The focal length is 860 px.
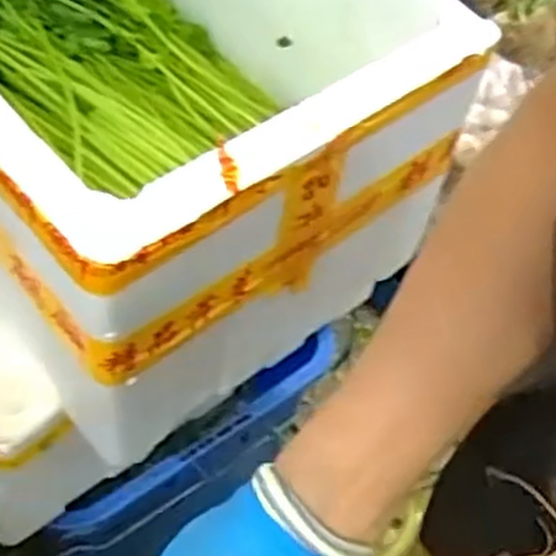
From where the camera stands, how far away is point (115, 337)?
1.840 ft

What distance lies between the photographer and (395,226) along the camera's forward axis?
84.9 cm

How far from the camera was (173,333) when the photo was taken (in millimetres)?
610

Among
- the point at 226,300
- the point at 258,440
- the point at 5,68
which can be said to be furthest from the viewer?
the point at 258,440

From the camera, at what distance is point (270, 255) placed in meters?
0.642

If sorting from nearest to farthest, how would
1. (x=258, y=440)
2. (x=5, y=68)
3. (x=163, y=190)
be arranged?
(x=163, y=190)
(x=5, y=68)
(x=258, y=440)

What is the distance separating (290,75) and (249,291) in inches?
11.58

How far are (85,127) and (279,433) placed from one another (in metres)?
0.571

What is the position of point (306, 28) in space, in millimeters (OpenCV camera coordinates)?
(27, -237, 800)

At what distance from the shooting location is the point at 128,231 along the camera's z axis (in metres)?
0.507

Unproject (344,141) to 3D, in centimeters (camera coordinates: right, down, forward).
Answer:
(4.6, -9.5, 59.0)

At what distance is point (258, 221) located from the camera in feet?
1.910

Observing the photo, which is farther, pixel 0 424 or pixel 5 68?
pixel 5 68

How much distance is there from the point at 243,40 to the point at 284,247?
0.329m

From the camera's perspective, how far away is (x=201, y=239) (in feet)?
1.798

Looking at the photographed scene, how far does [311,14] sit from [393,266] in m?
0.265

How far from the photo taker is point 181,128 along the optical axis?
83.7 centimetres

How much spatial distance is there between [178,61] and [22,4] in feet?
0.631

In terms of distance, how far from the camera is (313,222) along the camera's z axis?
0.654 m

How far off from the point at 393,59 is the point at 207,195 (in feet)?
0.635

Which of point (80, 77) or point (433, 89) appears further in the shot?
point (80, 77)

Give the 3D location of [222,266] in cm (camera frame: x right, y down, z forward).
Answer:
(-3.9, -0.8, 59.5)

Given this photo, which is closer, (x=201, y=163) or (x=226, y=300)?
(x=201, y=163)
